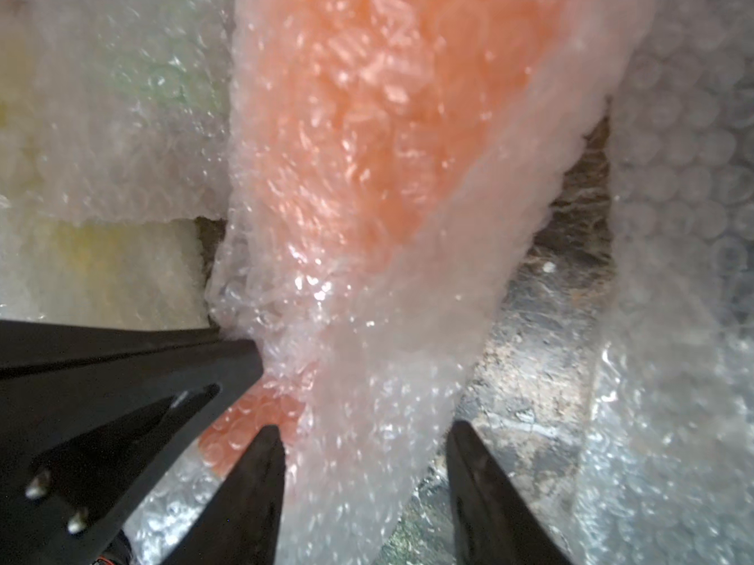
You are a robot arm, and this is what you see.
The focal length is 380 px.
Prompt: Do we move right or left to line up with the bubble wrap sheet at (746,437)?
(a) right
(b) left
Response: a

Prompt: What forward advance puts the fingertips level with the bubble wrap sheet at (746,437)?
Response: 1.5 centimeters

